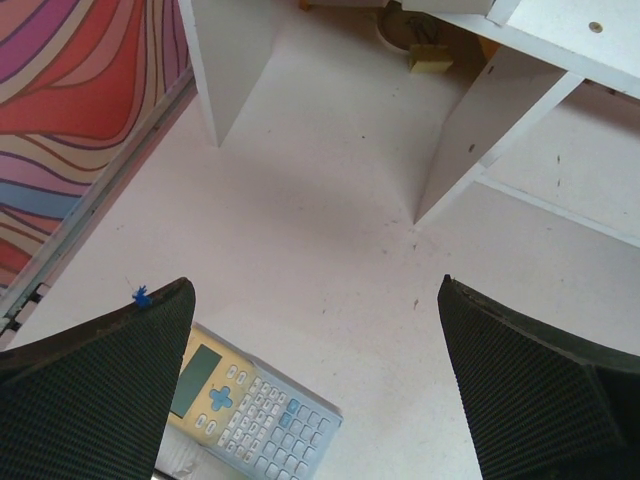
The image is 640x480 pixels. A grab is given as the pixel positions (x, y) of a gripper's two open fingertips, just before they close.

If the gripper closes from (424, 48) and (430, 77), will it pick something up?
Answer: Yes

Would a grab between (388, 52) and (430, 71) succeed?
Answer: No

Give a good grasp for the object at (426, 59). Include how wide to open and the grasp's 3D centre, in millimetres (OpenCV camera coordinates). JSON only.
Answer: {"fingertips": [[396, 61], [457, 69]], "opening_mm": 84, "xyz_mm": [142, -230, 517]}

